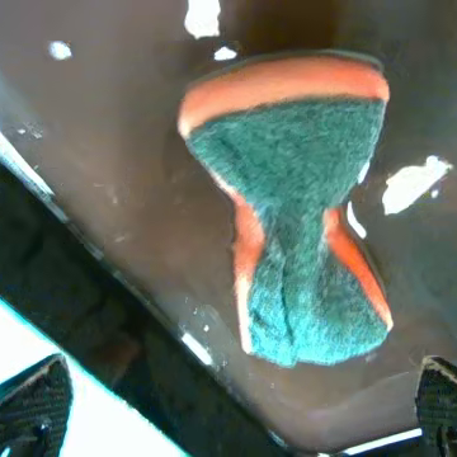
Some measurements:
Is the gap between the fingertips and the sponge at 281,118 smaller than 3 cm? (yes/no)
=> no
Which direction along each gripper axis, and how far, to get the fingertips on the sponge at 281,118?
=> right 0.9 cm, up 5.4 cm and forward 2.6 cm
